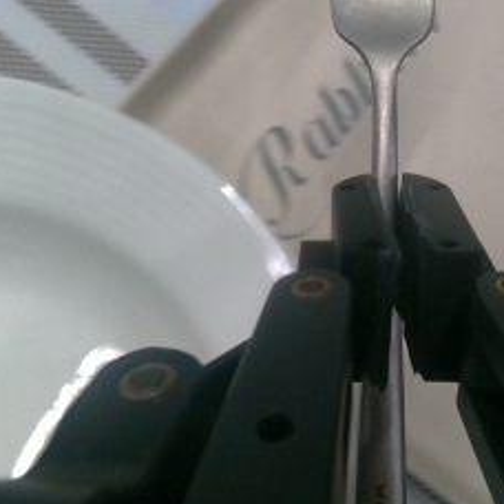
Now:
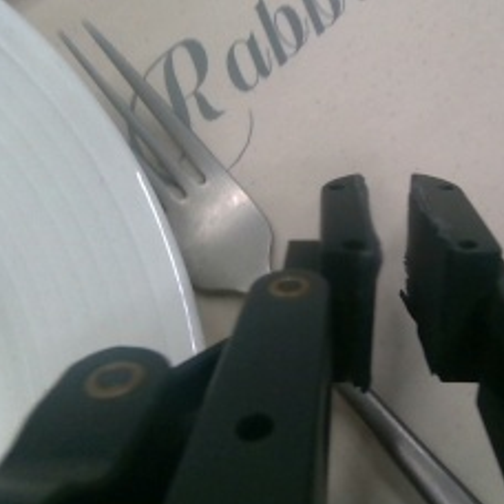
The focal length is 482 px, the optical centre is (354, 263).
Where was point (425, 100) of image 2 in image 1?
[455, 147]
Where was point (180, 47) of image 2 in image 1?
[270, 133]
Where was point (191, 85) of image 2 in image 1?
[281, 161]
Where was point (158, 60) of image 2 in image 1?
[254, 146]
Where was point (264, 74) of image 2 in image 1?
[333, 143]
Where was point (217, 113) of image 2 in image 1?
[303, 180]
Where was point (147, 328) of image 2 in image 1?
hidden
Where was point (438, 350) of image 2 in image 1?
on the gripper
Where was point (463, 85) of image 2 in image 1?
[483, 131]
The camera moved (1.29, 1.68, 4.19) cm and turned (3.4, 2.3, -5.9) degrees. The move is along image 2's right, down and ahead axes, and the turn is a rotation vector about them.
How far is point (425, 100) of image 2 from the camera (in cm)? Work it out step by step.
Same point in image 1: (455, 147)
Lens distortion: small
Without the rotation = (455, 147) rotated by (-3.4, -2.3, 5.9) degrees = (444, 187)
Shift in y = 187 - 100 = 87 px
Pixels from centre = 187 - 263 = -76 px
Depth = (focal length × move down - pixels from centre × move ahead) / shift = (482 × 1.68 - (-76) × 4.19) / 87 = (809.76 - (-318.44)) / 87 = 1128.2 / 87 = 13.0 cm
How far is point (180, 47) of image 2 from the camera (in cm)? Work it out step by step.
Same point in image 1: (270, 133)
Lens distortion: small
Without the rotation = (270, 133) rotated by (-3.4, -2.3, 5.9) degrees = (264, 154)
Shift in y = 154 - 47 = 107 px
Pixels from centre = 154 - 263 = -109 px
Depth = (focal length × move down - pixels from centre × move ahead) / shift = (482 × 1.68 - (-109) × 4.19) / 107 = (809.76 - (-456.71)) / 107 = 1266.47 / 107 = 11.8 cm
